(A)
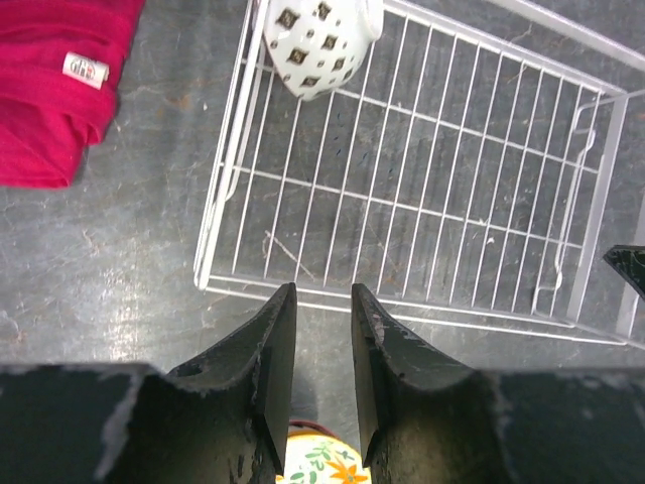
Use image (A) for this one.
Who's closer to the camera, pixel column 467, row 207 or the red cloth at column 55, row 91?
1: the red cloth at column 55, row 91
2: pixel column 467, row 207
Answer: 1
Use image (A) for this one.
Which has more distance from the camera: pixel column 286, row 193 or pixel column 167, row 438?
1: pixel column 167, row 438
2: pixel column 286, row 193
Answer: 2
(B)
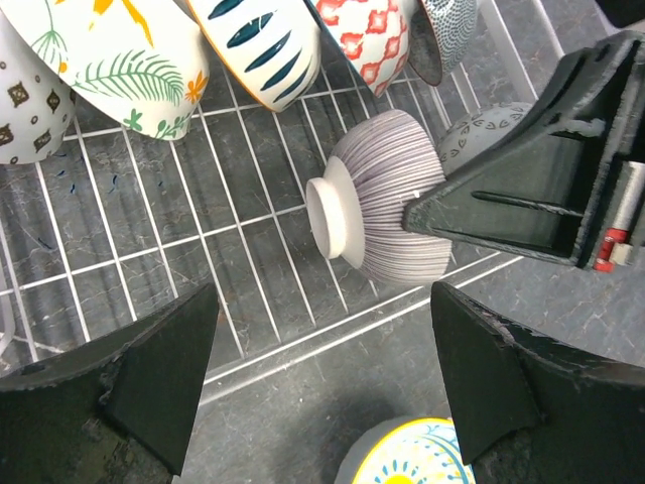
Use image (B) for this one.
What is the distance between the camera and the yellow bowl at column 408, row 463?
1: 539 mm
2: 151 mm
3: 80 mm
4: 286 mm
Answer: 4
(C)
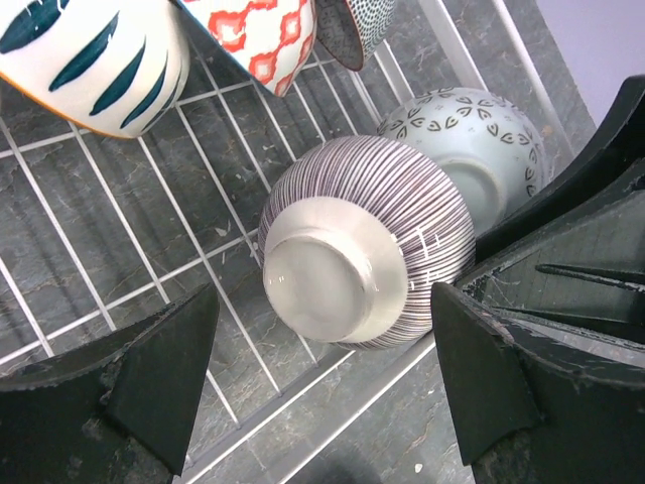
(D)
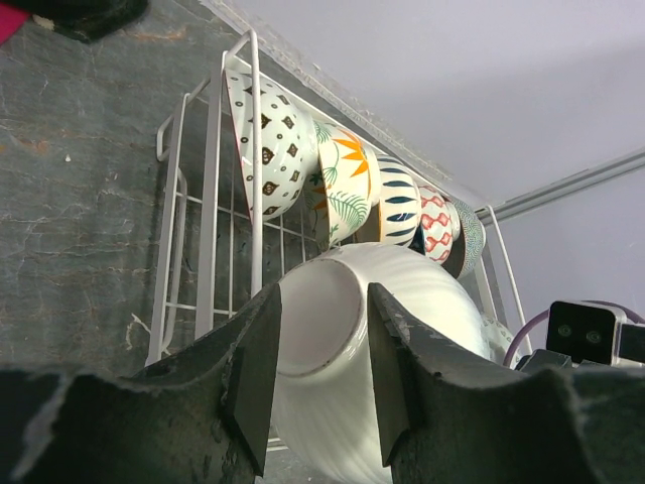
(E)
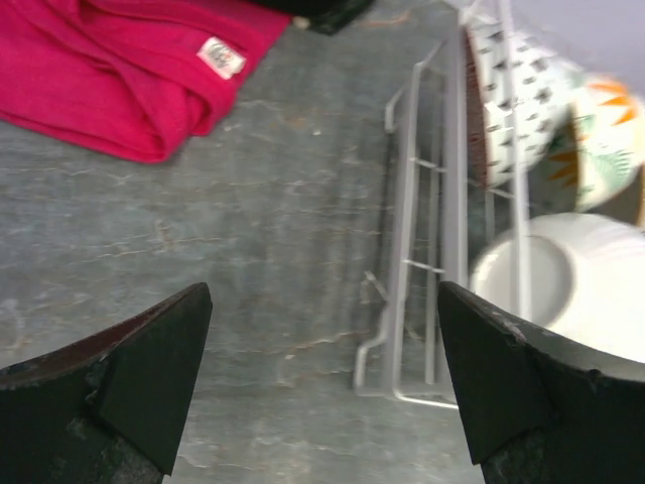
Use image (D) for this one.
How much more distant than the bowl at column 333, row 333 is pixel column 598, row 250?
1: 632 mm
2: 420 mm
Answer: 1
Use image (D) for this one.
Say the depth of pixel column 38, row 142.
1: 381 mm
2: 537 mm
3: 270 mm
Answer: 3
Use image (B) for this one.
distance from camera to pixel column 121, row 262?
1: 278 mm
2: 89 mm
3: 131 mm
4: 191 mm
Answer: 1
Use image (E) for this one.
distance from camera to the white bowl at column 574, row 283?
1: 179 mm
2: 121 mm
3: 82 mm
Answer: 1
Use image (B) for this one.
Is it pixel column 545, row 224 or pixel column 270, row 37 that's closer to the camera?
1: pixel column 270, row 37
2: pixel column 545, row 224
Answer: 2
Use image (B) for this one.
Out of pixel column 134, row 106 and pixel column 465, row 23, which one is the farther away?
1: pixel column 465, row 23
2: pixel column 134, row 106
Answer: 1
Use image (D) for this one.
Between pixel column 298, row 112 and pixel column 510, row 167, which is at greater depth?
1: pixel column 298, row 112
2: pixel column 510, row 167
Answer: 2
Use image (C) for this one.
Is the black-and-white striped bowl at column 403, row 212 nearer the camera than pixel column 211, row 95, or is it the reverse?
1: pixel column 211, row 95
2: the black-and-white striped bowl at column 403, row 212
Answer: 2
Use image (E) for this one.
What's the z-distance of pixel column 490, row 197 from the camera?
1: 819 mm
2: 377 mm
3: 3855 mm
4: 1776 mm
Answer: 2
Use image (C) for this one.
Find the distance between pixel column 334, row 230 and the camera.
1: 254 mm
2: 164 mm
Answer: 2
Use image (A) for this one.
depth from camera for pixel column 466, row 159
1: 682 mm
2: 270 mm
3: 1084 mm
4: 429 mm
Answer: 4
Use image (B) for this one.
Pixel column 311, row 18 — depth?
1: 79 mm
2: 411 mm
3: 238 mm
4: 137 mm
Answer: 3
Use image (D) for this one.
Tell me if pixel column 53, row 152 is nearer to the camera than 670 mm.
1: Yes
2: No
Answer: 1
